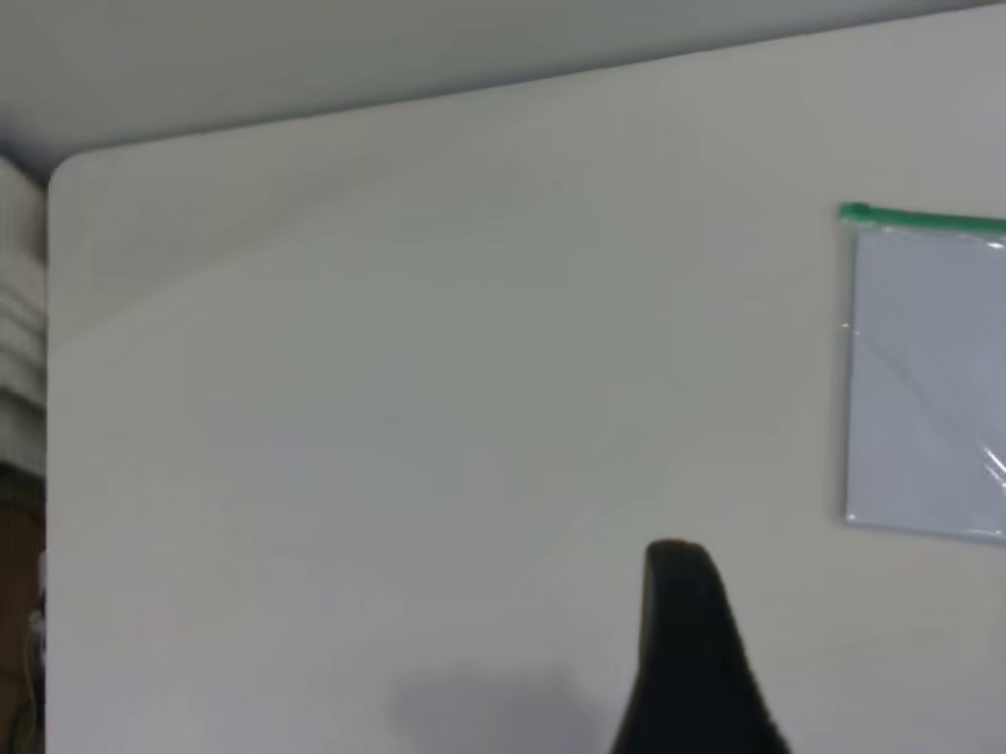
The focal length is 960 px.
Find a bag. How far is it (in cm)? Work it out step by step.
Position in the image: (936, 377)
Opposite edges: (923, 215), (923, 531)
Size in pixels = 531 − 215 = 316 px
Physical size ≈ 22.4 cm
Depth = focal length × physical size / size in pixels = 960 × 22.4 / 316 = 68.1 cm
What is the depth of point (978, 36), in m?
0.734
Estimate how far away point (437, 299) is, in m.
0.703
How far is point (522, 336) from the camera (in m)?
0.692
